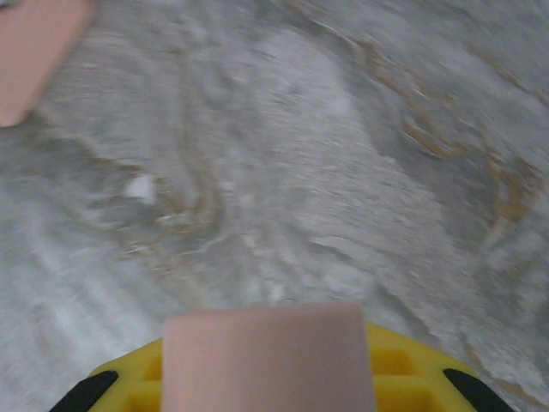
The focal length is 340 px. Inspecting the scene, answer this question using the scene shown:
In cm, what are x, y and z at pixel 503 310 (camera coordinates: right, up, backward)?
(10.1, -4.6, -14.7)

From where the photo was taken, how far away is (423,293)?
157mm

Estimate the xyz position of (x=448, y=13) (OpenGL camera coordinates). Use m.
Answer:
(0.092, 0.103, -0.177)

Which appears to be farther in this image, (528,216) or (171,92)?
(171,92)

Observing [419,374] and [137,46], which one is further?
[137,46]

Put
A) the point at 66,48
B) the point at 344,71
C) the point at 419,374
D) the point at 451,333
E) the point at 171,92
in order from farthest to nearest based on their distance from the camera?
1. the point at 66,48
2. the point at 171,92
3. the point at 344,71
4. the point at 451,333
5. the point at 419,374

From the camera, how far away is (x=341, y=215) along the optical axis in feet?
0.565

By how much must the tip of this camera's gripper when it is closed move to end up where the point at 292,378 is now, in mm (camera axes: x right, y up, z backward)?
(2, 8, 40)

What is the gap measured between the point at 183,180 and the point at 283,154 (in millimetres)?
62

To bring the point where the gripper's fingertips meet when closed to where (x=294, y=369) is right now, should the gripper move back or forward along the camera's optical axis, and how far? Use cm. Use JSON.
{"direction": "back", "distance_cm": 4.0}

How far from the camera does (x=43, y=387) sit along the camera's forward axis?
0.198 m

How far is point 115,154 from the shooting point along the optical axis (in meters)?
0.214

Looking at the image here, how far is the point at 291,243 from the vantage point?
0.578 feet

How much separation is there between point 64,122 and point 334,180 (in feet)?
0.624

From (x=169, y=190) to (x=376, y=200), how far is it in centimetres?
11.8

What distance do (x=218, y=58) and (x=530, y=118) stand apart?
172mm

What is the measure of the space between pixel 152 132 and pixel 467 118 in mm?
179

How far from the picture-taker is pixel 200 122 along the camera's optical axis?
7.98 inches

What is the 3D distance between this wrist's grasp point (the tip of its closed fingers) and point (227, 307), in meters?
0.092

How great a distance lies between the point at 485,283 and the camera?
15.1 centimetres

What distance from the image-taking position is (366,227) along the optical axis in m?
0.168

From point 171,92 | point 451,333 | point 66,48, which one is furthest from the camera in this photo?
point 66,48

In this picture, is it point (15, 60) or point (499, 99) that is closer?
point (499, 99)

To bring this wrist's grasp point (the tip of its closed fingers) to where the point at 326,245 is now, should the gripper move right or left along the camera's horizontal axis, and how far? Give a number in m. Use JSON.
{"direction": "right", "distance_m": 0.025}

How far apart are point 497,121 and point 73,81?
26.5 cm

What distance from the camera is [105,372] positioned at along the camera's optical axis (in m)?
0.064

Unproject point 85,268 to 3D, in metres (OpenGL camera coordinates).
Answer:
(-0.117, -0.038, -0.205)
